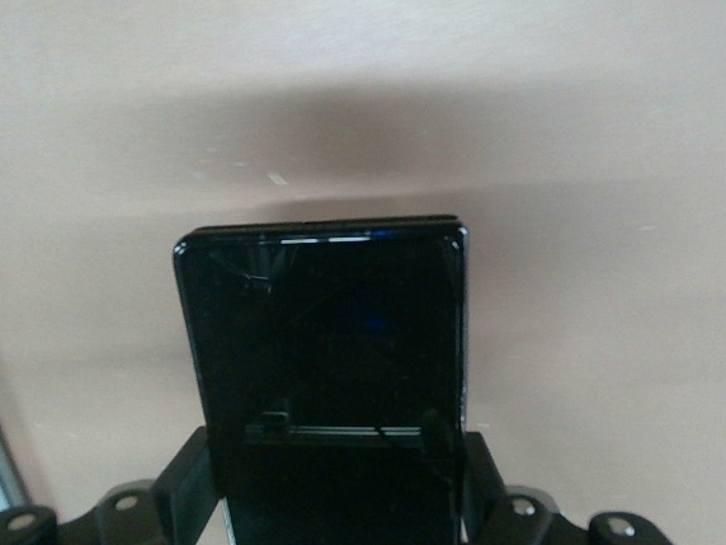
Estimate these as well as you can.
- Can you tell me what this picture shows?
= A glossy black rectangular object sits between two black gripper fingers in front of a plain, pale surface.
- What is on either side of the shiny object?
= Black gripper fingers
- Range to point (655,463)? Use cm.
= 22
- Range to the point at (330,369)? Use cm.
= 13
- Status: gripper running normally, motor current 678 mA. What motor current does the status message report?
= 678 mA
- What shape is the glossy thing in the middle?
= It is a rectangle with rounded corners.
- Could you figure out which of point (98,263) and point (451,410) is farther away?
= point (98,263)
